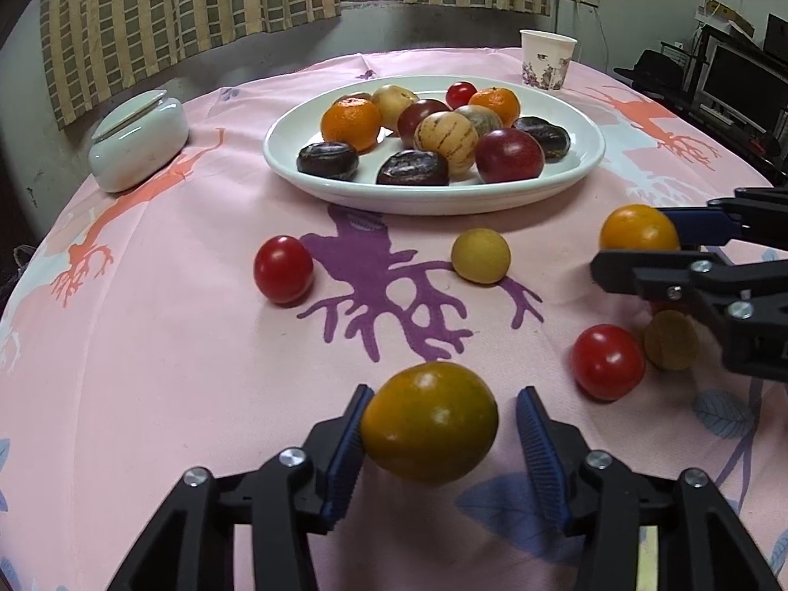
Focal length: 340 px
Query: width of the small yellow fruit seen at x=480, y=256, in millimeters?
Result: 27 millimeters.
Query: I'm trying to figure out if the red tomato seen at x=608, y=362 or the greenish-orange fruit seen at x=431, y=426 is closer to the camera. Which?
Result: The greenish-orange fruit.
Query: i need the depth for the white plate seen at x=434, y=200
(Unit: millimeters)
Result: 155 millimeters.
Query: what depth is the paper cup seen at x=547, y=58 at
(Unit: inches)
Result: 12.6 inches.
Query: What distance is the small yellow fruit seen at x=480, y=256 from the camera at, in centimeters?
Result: 14.8 centimeters.
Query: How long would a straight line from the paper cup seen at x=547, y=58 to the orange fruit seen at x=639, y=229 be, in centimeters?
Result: 33.9 centimeters.
